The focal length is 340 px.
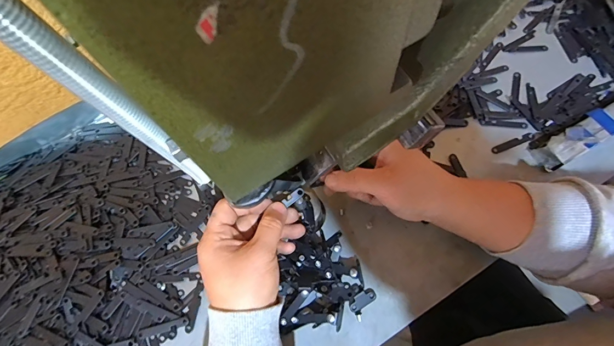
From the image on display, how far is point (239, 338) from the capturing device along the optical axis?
25.2 cm

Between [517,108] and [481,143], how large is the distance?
6.3 centimetres

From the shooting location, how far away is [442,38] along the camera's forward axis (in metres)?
0.15

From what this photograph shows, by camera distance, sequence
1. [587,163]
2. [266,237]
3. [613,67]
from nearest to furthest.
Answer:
[266,237], [587,163], [613,67]

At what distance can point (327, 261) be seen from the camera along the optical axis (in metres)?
0.34

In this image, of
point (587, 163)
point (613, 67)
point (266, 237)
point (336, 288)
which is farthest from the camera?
point (613, 67)

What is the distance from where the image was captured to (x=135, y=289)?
35.0 cm

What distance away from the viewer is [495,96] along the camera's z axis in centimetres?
40.7

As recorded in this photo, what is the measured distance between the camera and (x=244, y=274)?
0.26 metres

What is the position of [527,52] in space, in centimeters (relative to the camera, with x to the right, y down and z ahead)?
(28.0, -15.3, 42.9)

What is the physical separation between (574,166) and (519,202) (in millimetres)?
147

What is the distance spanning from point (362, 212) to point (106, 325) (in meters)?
0.29

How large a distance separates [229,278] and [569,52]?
1.598ft

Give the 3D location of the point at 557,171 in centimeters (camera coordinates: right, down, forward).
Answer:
(27.8, -0.2, 37.5)

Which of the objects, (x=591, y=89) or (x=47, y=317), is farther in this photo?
(x=591, y=89)

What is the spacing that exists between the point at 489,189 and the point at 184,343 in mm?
323

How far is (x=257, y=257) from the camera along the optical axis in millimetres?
268

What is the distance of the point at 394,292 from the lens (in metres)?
0.34

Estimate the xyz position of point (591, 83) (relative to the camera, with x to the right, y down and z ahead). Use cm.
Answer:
(34.3, -10.8, 40.8)

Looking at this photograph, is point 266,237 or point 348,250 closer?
point 266,237

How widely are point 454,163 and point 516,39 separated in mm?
200

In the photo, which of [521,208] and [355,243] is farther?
[355,243]

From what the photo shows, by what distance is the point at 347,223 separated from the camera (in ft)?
1.21
